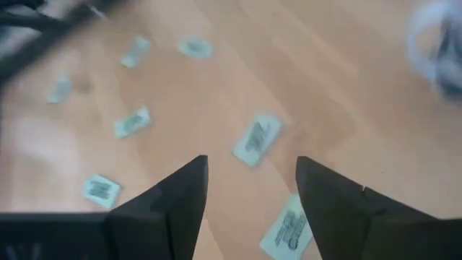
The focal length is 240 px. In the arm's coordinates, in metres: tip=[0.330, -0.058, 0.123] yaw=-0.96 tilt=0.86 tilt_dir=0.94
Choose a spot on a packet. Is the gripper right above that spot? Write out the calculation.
Packet: pixel (256, 139)
Where the gripper would land: (291, 204)
Offset right in the picture ≈ -0.029 m
Offset up in the picture ≈ 0.068 m
Picture right, in the arm's axes = (cos(yaw), sin(yaw)) = (cos(-0.96), sin(-0.96)) = (0.574, -0.819)
Picture up, in the arm's axes = (-sin(yaw), cos(yaw)) = (0.819, 0.574)
Move = offset right · picture right + offset up · picture up = -0.029 · (0.574, -0.819) + 0.068 · (0.819, 0.574) = (0.039, 0.063) m
New position = tip + move = (0.330, -0.058) + (0.039, 0.063) = (0.369, 0.005) m
Length of the move = √(0.039² + 0.063²) = 0.074 m
Lined up (within 0.02 m)? 0.074 ≥ 0.02, so no
